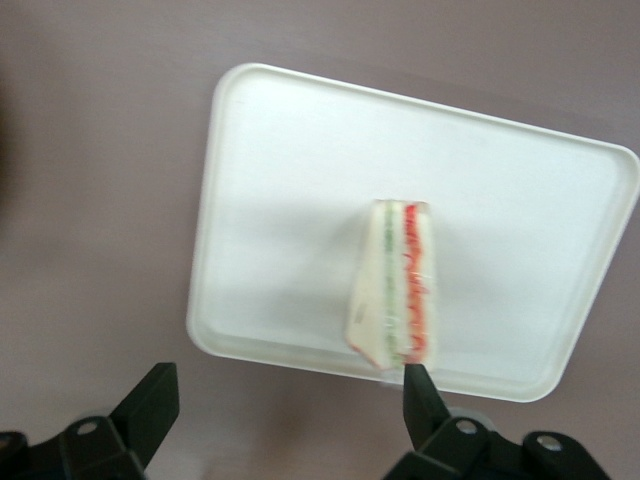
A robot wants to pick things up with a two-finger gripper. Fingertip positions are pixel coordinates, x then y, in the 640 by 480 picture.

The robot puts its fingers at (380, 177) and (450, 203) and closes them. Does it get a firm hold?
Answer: No

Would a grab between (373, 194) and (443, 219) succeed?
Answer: No

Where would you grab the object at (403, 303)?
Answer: [[344, 326], [455, 329]]

